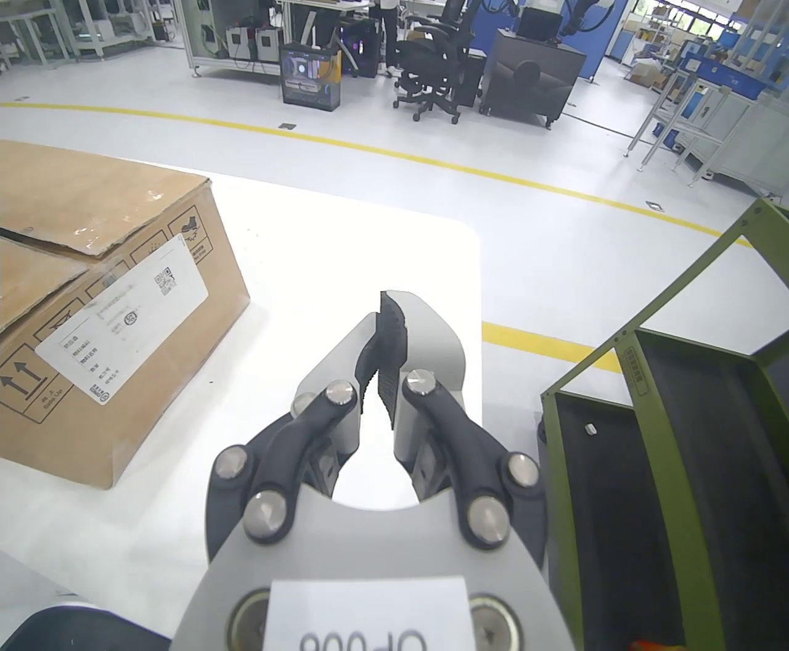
<question>Judging from the image, how far is the box near <121, 283> from the green metal rack near <669, 498>? Report lengths in mm. Digits only.</question>
<answer>800</answer>
<question>Please estimate the real-world length of the white label near <108, 339>, taking its longest visible dimension. Report lengths in mm. Digits only.</question>
<answer>131</answer>
<question>Which of the box near <121, 283> and the green metal rack near <669, 498> is at the greater distance from the camera?</question>
<answer>green metal rack</answer>
